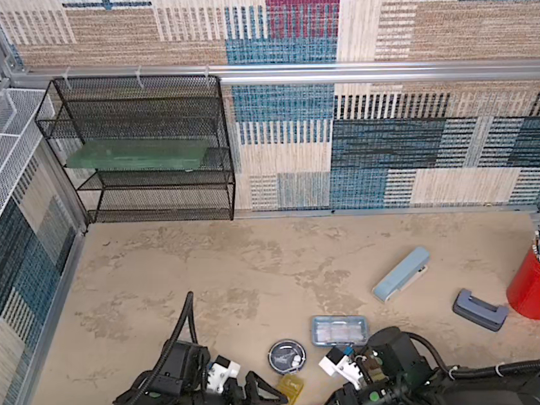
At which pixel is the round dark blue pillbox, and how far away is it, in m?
(286, 357), 0.972 m
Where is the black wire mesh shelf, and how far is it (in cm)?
(147, 149), 110.0 cm
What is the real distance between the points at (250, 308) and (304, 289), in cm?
12.8
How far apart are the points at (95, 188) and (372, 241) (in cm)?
68.4
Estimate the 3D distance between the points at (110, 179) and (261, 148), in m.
0.372
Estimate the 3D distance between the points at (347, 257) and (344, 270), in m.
0.049
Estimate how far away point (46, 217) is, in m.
1.115
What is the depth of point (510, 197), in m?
1.265
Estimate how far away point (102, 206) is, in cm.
114.6
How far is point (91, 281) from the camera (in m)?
1.118
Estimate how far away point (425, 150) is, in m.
1.152
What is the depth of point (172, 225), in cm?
122.0
